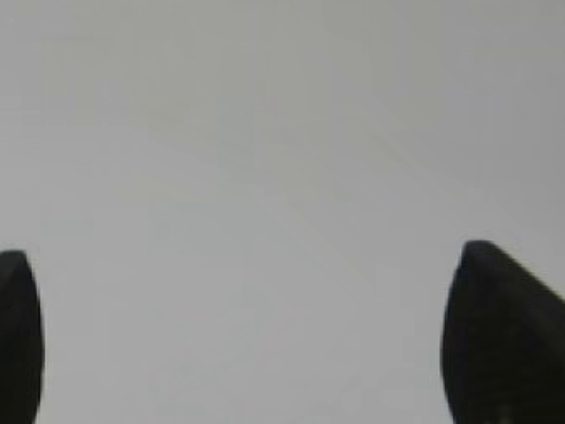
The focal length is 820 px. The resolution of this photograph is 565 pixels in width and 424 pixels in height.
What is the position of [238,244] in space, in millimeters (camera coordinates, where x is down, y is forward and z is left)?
(15, 379, 20)

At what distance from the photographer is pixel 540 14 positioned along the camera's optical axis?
474mm

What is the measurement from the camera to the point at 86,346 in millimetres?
347

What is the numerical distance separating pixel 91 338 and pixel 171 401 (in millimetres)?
44

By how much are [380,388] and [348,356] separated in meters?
0.018

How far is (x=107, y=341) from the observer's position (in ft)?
1.145

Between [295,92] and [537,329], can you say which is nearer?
[537,329]

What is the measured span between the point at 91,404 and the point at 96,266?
0.202 feet

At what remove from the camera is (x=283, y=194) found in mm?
395

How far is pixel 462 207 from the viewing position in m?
0.400

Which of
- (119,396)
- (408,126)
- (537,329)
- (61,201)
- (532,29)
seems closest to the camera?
(537,329)

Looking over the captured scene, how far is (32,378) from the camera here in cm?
11.6

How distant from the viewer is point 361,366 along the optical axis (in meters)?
0.355

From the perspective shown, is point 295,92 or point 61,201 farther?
point 295,92

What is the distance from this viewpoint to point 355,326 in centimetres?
36.4

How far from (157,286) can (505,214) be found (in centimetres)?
17.0

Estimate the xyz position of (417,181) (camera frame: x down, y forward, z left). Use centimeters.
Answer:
(-1.5, 40.6, -6.6)

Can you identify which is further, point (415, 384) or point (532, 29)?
point (532, 29)

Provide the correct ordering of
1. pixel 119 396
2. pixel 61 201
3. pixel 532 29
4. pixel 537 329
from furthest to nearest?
1. pixel 532 29
2. pixel 61 201
3. pixel 119 396
4. pixel 537 329

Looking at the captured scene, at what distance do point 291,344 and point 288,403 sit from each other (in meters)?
0.025

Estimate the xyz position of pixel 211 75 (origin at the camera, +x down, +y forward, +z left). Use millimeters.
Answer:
(-72, 428, 38)

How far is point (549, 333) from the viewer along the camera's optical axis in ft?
0.316

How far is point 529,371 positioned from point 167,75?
0.351 m
